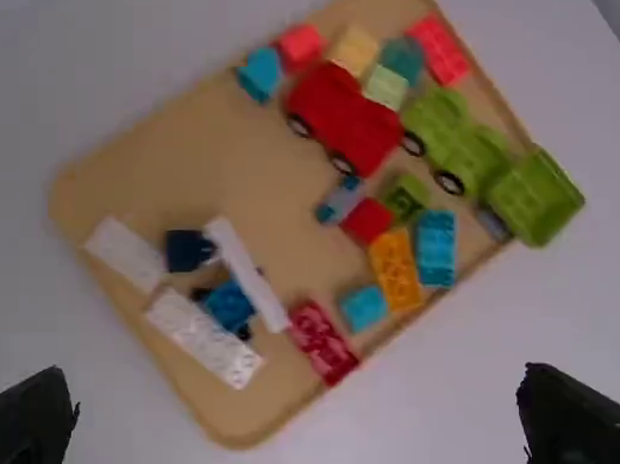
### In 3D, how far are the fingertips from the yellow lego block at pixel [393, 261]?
299 millimeters

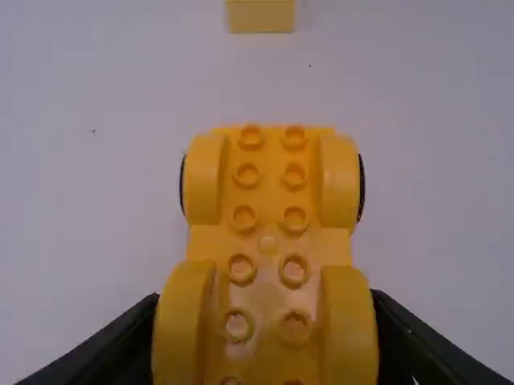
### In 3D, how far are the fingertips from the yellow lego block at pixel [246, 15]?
133 millimeters

